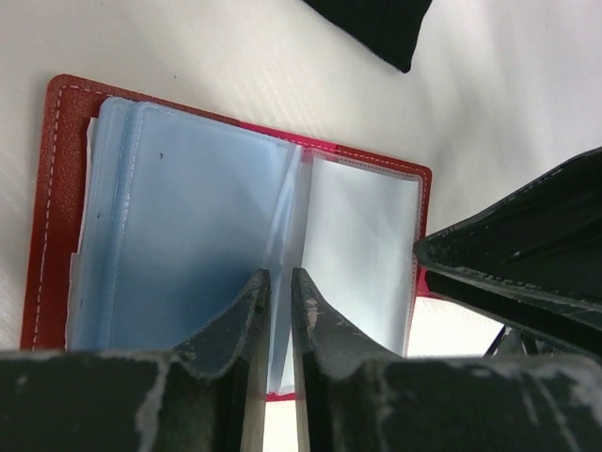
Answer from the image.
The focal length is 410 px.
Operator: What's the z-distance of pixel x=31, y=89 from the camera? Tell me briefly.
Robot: Pixel x=31, y=89 is at a depth of 106 mm.
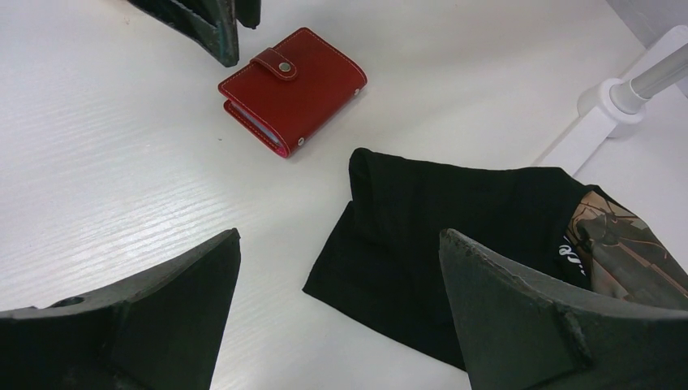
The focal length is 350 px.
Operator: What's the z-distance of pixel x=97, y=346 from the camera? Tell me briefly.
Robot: Pixel x=97, y=346 is at a depth of 63 mm.
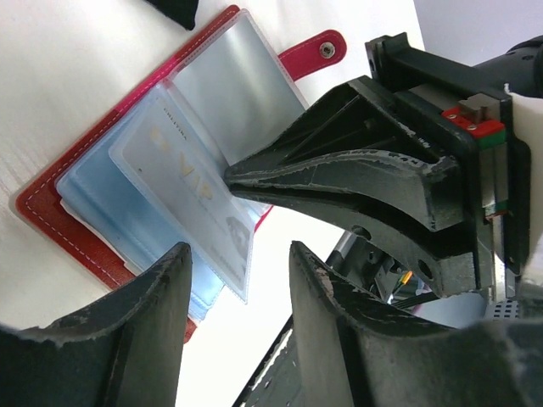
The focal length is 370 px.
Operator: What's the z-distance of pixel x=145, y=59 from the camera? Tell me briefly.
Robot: Pixel x=145, y=59 is at a depth of 169 mm.
